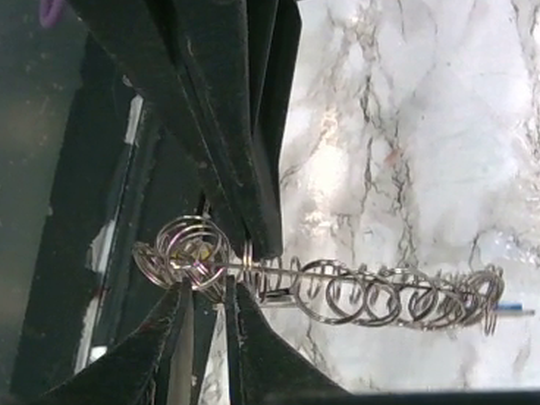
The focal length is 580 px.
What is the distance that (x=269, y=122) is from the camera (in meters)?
0.178

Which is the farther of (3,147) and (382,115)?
(3,147)

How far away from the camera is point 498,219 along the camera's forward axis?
33.9 cm

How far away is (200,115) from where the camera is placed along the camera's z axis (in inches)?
5.68

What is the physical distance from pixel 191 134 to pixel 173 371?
0.066 metres

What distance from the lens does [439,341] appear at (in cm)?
33.7

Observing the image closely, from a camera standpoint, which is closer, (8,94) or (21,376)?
(21,376)

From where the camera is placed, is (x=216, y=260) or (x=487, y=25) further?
(x=487, y=25)

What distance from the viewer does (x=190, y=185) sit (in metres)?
0.402

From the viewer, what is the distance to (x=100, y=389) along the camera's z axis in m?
0.080

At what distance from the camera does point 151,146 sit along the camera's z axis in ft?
1.359

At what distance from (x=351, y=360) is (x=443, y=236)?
3.63 inches

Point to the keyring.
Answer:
(392, 297)

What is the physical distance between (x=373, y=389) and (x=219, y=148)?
0.800 feet

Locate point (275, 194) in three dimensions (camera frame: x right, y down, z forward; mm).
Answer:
(1, -2, 171)

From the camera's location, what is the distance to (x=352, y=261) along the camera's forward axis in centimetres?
36.0

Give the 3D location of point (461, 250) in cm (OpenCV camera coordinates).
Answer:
(11.1, 2.8, 34.2)

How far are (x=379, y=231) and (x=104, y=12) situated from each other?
0.260 metres
